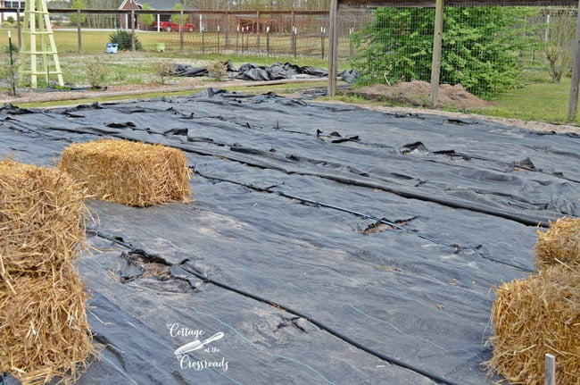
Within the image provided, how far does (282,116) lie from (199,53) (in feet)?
59.5

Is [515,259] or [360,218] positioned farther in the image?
[360,218]

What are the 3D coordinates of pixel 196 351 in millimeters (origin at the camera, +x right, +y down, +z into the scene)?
(-449, 764, 3197)

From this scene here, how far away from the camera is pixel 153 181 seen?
18.3 feet

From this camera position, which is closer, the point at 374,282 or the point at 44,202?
the point at 44,202

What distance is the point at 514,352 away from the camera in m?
2.88

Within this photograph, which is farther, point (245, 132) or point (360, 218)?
point (245, 132)

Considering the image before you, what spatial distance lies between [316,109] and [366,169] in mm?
4473

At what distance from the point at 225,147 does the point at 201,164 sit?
932 mm

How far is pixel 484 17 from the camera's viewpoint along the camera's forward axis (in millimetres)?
14406

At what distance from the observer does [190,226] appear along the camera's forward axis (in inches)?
204

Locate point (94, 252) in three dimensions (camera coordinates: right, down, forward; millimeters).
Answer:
(-1325, 405, 4496)

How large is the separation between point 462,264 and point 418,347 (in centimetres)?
130

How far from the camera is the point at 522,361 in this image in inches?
114

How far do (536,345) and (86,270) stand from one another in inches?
107

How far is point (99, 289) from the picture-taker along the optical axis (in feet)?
12.9

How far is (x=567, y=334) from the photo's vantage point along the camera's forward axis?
274 centimetres

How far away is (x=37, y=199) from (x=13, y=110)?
8.09 metres

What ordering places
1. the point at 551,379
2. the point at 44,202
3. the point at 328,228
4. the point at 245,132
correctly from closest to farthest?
1. the point at 551,379
2. the point at 44,202
3. the point at 328,228
4. the point at 245,132

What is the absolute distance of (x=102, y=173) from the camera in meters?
5.70

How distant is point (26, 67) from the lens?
1830 centimetres

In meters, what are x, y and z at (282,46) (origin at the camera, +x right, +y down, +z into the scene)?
(-0.30, -5.73, 26.17)

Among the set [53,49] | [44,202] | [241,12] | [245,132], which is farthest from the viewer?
[241,12]
